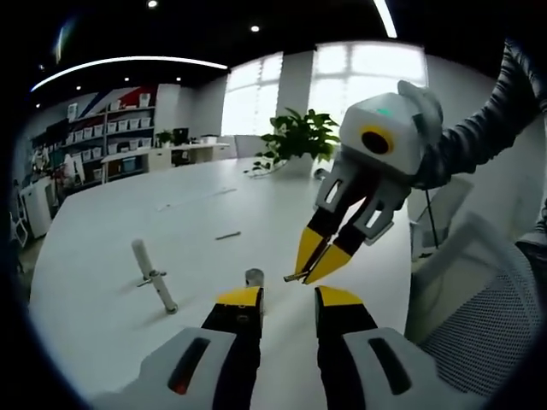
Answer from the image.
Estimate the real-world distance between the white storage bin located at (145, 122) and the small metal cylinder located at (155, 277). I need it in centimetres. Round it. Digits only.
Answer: 532
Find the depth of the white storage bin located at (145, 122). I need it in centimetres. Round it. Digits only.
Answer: 332
